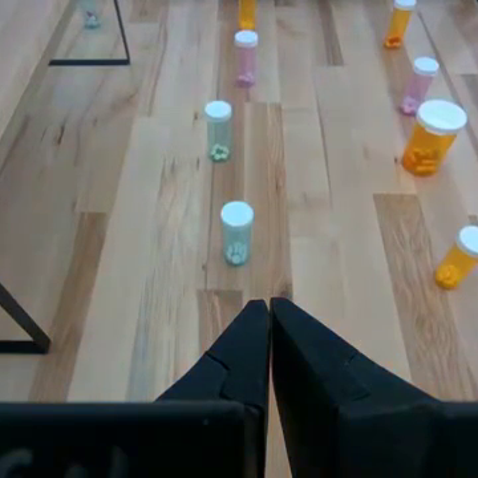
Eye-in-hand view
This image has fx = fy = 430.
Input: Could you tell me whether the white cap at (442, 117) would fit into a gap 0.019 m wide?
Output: No.
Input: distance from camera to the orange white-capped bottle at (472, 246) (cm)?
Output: 33 cm.
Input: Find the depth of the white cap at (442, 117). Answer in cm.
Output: 41 cm.
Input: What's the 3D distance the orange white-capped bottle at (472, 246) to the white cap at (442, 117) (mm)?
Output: 145 mm.
